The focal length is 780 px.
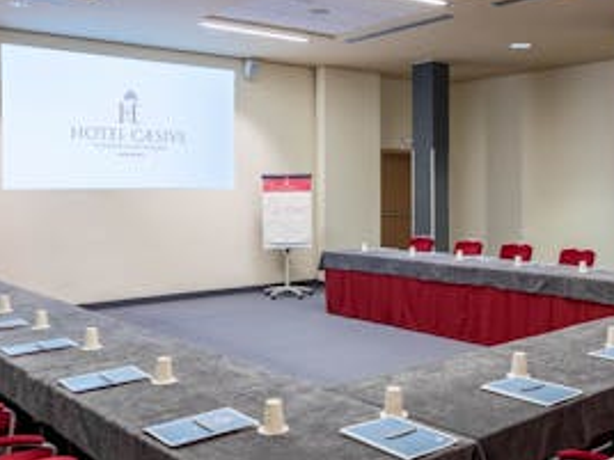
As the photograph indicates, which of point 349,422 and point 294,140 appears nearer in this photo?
point 349,422

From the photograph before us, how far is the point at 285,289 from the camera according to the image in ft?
33.6

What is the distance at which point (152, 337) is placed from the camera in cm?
387

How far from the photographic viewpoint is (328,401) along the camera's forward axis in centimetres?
264

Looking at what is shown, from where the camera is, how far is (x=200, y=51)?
9989 millimetres

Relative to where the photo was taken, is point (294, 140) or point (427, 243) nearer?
point (427, 243)

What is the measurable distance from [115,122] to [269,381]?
706cm

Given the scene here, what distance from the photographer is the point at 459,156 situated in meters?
12.6

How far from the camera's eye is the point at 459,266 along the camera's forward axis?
718 centimetres

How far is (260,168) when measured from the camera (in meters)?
10.7

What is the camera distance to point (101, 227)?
31.0ft

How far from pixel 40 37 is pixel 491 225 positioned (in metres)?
6.86

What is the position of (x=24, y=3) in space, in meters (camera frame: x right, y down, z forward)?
(-2.56, -2.07, 7.55)

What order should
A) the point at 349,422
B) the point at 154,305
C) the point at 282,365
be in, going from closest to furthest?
the point at 349,422 < the point at 282,365 < the point at 154,305

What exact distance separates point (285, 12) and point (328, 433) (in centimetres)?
613

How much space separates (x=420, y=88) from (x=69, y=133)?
4.54 metres

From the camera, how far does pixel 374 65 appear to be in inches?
433

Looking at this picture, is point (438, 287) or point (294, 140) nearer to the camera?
point (438, 287)

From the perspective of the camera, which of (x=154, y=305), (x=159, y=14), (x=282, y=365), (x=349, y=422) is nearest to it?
(x=349, y=422)

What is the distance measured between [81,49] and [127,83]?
0.61 m

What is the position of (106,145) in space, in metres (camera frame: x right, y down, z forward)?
(-2.29, -0.97, 9.35)

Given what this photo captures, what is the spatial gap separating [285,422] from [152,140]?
7.72 meters

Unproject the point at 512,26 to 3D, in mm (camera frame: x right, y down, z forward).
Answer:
(2163, -2135, 8128)
